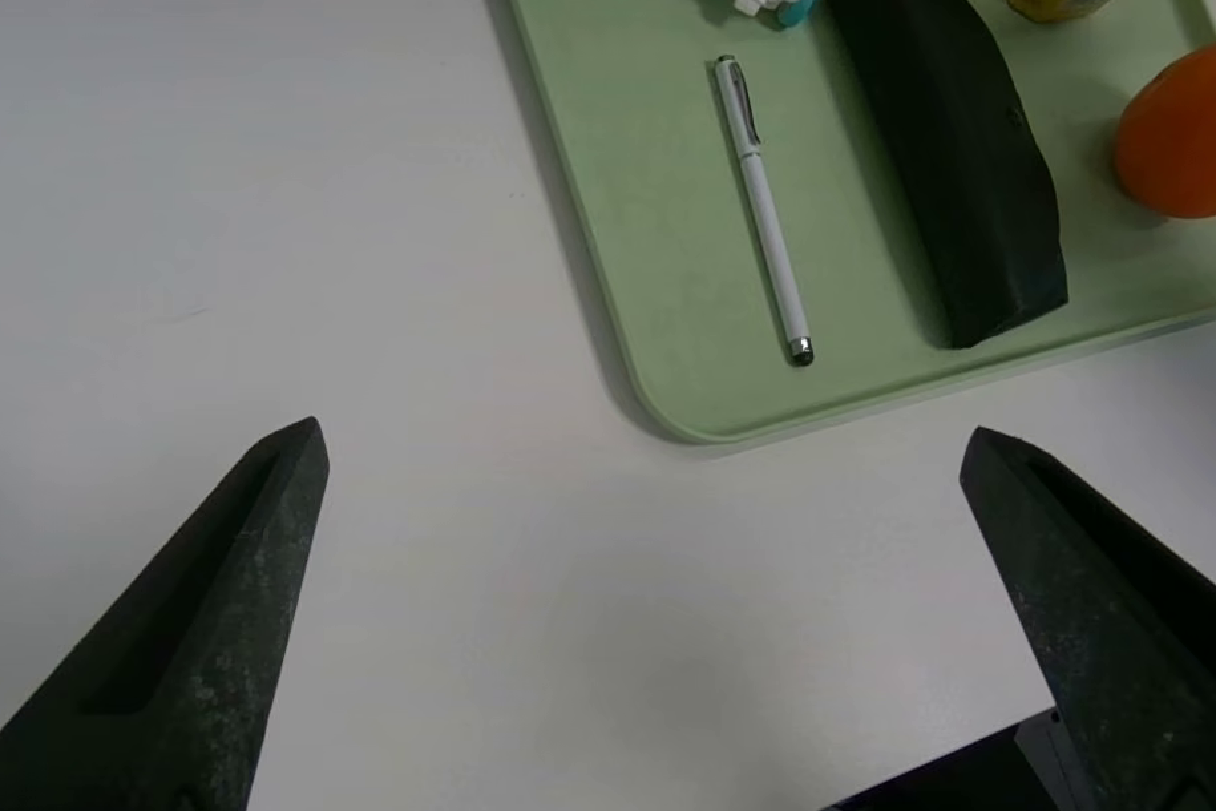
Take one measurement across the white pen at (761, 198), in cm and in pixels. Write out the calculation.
True size: about 14.0 cm
Opposite edges: (723, 56), (806, 365)
Apparent size = sqrt((806 - 723)^2 + (365 - 56)^2) = 320 px
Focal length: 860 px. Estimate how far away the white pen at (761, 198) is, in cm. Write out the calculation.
Depth = focal length * true size / apparent size = 860 * 14.0 / 320 = 37.6 cm
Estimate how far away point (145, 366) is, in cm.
28.7
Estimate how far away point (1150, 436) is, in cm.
39.9
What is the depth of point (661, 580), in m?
0.32
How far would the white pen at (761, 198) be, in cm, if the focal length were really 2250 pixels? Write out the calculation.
Depth = focal length * true size / apparent size = 2250 * 14.0 / 320 = 98.4 cm
